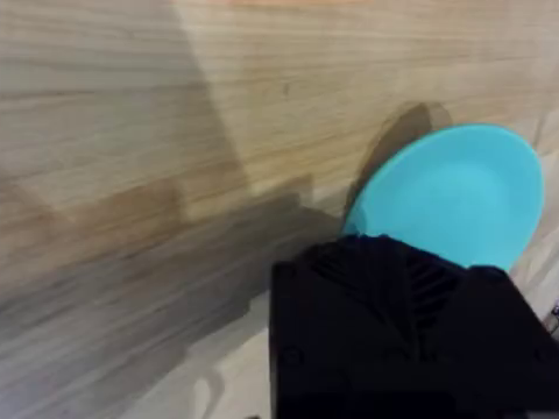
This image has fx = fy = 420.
[request] How far is the surface at x=419, y=174 from where the picture was taken? Reply in plain English.
[reply] The distance from the camera to the surface at x=419, y=174 is 204 mm.
[request] How far away does the surface at x=107, y=56 sit from the point where this was shot? Reply in plain English.
[reply] The surface at x=107, y=56 lies at roughly 99 mm from the camera.
[request] From where this photo was taken, how far away is the surface at x=191, y=83? Reply in plain English.
[reply] The surface at x=191, y=83 is at a depth of 118 mm.
[request] camera-to-surface at x=550, y=272 minus camera-to-surface at x=190, y=107? Reply in plain English.
[reply] The range offset of the surface at x=550, y=272 beyond the surface at x=190, y=107 is 602 mm.
[request] Which is closest to the camera between the surface at x=147, y=107 and the surface at x=348, y=64? Reply in plain English.
[reply] Of the surface at x=147, y=107 and the surface at x=348, y=64, nearest the camera position is the surface at x=147, y=107.
[request] How far is it from the surface at x=419, y=174 over to the surface at x=348, y=64? Reply in plain English.
[reply] Taking depth into account, the surface at x=419, y=174 and the surface at x=348, y=64 are 69 mm apart.
[request] Distance of the surface at x=190, y=107 relative to the surface at x=191, y=83? Reply in plain English.
[reply] In the real scene, the surface at x=191, y=83 and the surface at x=190, y=107 are separated by 7 mm, point to point.
